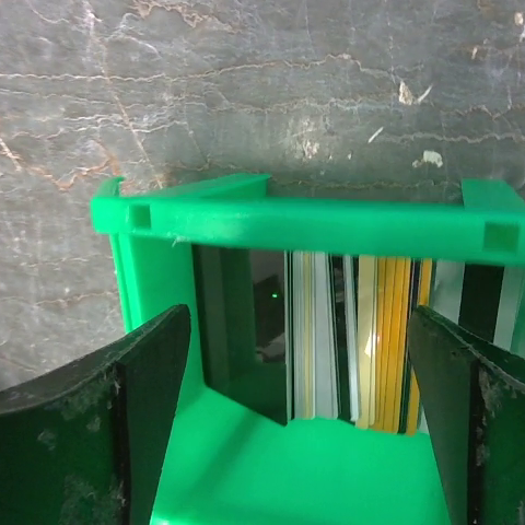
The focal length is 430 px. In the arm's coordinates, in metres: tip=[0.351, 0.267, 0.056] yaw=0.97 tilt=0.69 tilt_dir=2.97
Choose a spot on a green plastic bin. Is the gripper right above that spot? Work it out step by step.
Green plastic bin: at (241, 469)
Going straight down, the gripper lands at: (323, 285)
Error right in the picture ≈ -0.024 m
Error up in the picture ≈ -0.068 m
Picture right, in the arm's axes = (cos(yaw), sin(yaw)) = (cos(0.97), sin(0.97)) = (0.565, 0.825)
Picture up, in the arm's axes = (-sin(yaw), cos(yaw)) = (-0.825, 0.565)
Move = error right × picture right + error up × picture up = -0.024 × (0.565, 0.825) + (-0.068) × (-0.825, 0.565) = (0.043, -0.058) m
Target = tip + move = (0.351, 0.267) + (0.043, -0.058) = (0.394, 0.209) m
Length of the move = √(0.043² + (-0.058)²) = 0.072 m
Lined up (within 0.02 m)? 0.072 ≥ 0.02, so no
